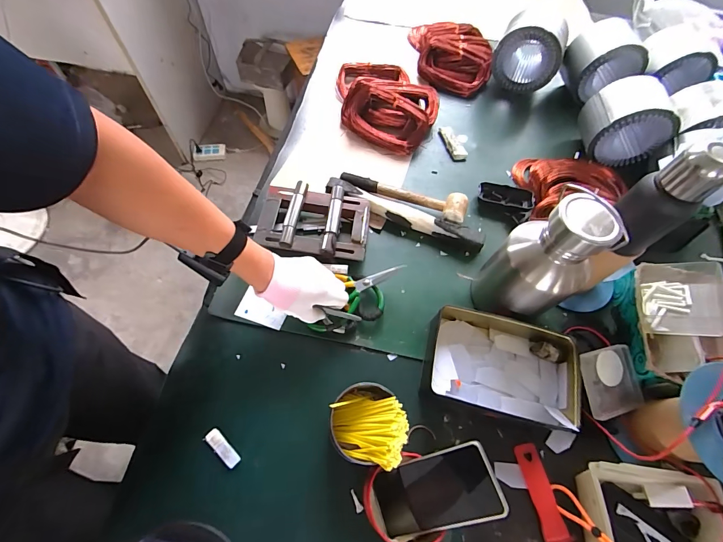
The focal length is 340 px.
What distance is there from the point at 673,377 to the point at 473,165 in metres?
0.53

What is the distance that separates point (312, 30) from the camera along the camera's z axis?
5.595 ft

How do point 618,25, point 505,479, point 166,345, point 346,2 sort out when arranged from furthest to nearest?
point 166,345 → point 346,2 → point 618,25 → point 505,479

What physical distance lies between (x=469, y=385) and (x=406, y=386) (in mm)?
98

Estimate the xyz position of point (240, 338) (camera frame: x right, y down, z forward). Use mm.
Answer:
(-195, 110, 555)

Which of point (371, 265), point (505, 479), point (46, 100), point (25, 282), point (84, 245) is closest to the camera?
point (46, 100)

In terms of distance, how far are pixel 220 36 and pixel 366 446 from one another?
6.758 ft

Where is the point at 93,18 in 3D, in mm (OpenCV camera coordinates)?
(-886, -836, 1143)

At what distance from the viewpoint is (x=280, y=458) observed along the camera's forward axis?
50.0 cm

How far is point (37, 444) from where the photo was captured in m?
0.40

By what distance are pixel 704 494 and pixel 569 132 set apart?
770 millimetres

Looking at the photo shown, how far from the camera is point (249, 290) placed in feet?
1.94

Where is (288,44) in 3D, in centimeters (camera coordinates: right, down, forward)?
(-31.3, -97.7, 149.0)

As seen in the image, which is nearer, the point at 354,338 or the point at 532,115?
the point at 354,338

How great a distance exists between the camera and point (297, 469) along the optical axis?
1.621 feet

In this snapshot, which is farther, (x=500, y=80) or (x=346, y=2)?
(x=346, y=2)

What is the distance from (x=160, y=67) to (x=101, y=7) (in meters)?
0.29

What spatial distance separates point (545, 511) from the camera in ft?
1.55

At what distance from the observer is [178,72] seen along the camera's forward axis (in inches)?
59.06

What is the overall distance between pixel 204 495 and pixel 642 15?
1535 mm

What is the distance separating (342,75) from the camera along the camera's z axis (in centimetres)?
87.6

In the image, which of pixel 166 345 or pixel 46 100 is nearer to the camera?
pixel 46 100

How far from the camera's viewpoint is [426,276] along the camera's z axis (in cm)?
63.5
